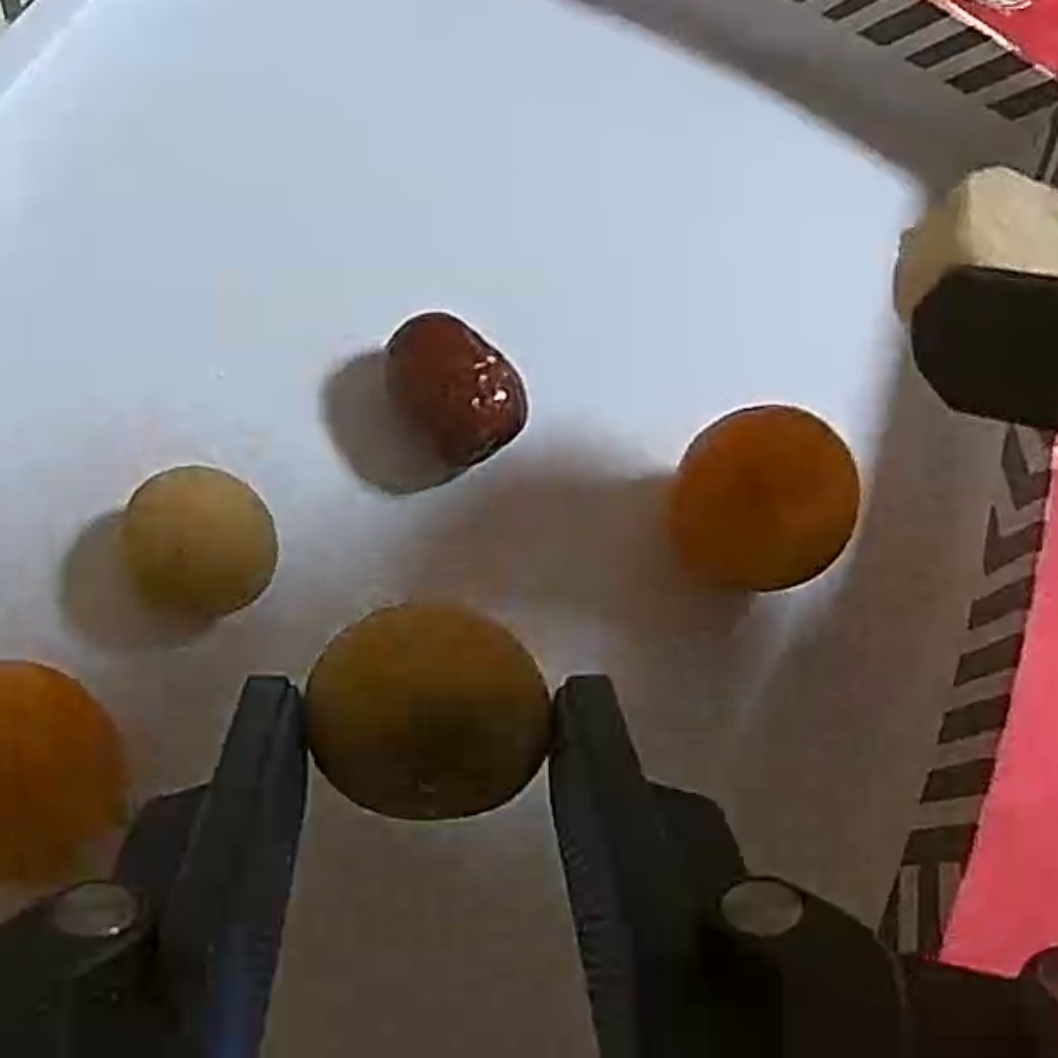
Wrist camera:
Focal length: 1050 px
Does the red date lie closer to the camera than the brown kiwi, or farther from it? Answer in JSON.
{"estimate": "farther"}

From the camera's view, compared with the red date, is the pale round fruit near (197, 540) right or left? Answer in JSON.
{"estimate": "left"}

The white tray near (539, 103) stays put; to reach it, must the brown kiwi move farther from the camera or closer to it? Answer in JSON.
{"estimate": "farther"}

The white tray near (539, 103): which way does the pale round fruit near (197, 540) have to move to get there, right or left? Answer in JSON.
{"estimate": "right"}

